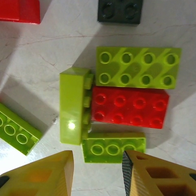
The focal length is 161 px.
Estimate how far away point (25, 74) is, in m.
0.161
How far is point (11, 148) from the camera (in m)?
0.197
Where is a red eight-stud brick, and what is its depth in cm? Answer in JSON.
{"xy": [130, 107], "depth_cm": 13.4}
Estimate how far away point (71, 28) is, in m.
0.140
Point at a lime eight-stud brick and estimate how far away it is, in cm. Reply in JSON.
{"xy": [138, 67], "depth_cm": 12.3}
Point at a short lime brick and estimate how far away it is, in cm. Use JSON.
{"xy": [114, 147], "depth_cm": 16.4}
